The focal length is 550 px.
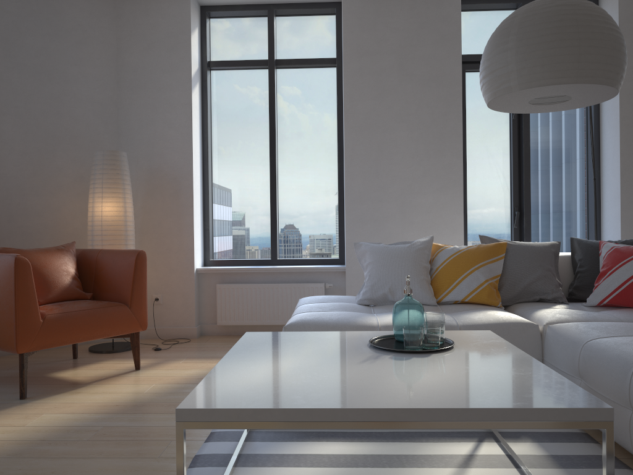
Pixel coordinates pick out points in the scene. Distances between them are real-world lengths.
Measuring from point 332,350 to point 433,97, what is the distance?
10.4ft

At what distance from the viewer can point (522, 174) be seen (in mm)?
4977

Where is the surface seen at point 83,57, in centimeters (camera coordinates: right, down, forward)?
(-193, -149, 454)

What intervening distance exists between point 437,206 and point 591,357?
2491mm

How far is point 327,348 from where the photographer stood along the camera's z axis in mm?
2094

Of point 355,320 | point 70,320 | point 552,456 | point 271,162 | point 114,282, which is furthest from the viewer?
point 271,162

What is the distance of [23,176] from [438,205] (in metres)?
3.32

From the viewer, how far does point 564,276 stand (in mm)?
3661

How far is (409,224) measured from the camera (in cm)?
465

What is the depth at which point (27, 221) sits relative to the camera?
425cm

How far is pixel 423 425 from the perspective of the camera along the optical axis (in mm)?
1365

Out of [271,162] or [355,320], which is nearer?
[355,320]

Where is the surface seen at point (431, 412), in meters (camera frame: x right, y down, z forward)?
(0.29, 0.43, 1.36)

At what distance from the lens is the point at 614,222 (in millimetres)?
4679

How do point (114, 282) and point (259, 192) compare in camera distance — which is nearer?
point (114, 282)

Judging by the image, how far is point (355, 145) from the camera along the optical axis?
4.66 m

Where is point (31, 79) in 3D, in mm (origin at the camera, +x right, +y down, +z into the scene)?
(-2221, -1229, 4267)

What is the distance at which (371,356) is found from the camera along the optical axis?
1.95 meters

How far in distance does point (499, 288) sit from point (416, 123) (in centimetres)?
177

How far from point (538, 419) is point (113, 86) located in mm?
4423

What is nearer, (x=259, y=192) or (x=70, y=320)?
(x=70, y=320)

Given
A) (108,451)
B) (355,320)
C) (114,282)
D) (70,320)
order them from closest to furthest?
(108,451) < (355,320) < (70,320) < (114,282)

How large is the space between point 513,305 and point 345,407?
235cm
